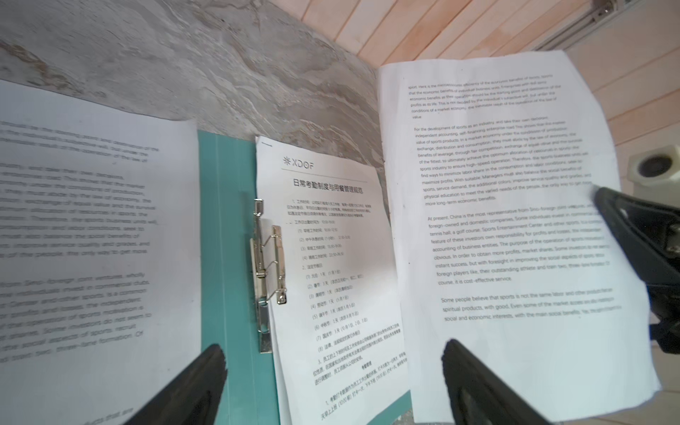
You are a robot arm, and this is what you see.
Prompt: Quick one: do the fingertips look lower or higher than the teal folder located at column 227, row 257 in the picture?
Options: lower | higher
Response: lower

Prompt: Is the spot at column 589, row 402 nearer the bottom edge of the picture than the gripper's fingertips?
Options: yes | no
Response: yes

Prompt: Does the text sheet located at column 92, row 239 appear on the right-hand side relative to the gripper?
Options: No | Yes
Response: No

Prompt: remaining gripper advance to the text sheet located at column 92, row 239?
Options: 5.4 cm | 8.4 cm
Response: 8.4 cm

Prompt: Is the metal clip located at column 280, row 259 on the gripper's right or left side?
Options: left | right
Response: left

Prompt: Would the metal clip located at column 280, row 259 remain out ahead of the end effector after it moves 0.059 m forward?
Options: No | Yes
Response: Yes

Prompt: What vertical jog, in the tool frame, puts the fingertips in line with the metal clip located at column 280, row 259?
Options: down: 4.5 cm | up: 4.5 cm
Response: down: 4.5 cm

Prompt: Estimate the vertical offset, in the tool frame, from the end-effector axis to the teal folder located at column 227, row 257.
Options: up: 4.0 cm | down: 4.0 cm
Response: down: 4.0 cm

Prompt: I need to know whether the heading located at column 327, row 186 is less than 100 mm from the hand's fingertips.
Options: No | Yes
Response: No

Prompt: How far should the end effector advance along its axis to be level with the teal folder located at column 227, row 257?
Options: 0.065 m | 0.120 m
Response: 0.120 m

